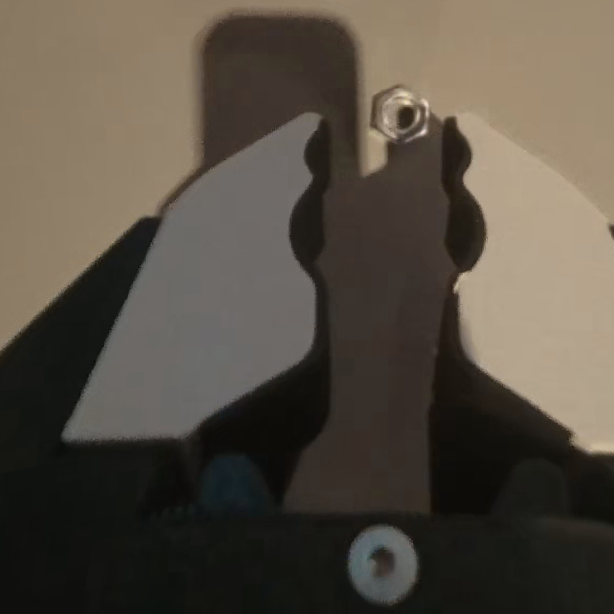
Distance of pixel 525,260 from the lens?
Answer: 8.4 cm.
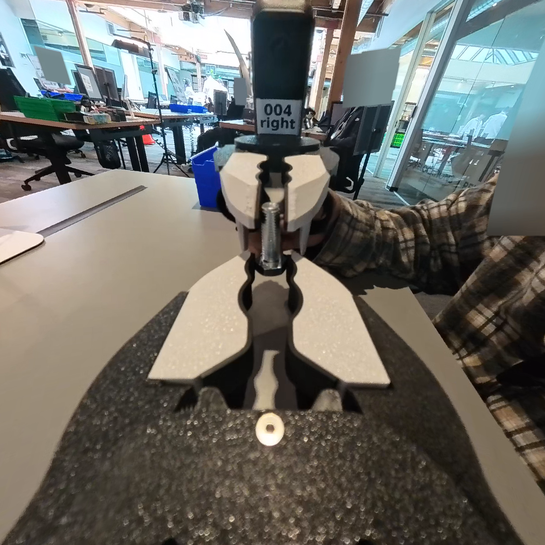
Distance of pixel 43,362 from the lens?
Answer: 20.1 cm.
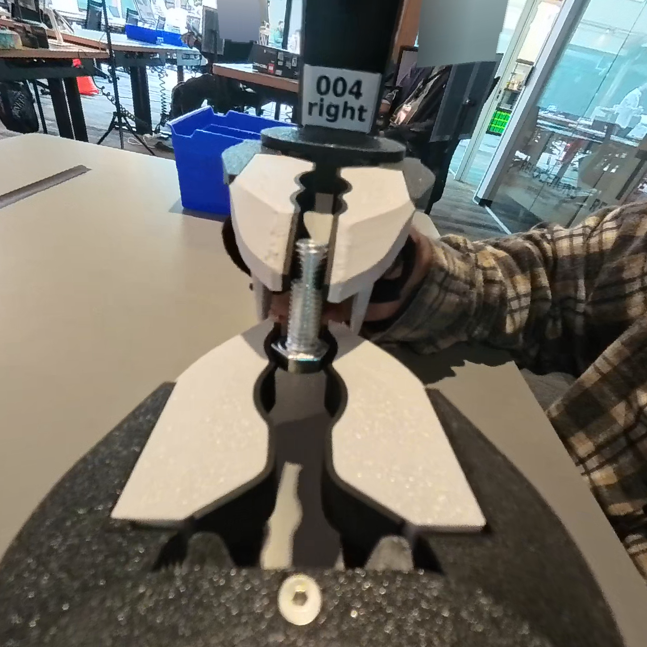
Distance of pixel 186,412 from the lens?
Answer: 8.2 cm.
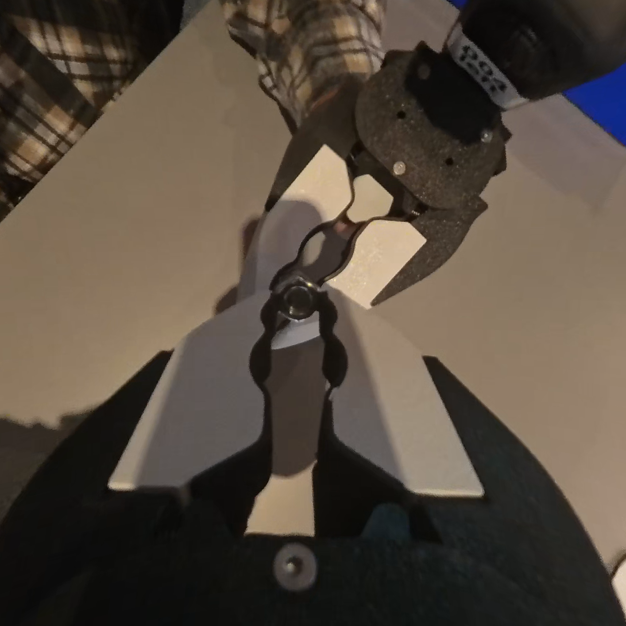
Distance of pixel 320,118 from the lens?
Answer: 16.5 cm.
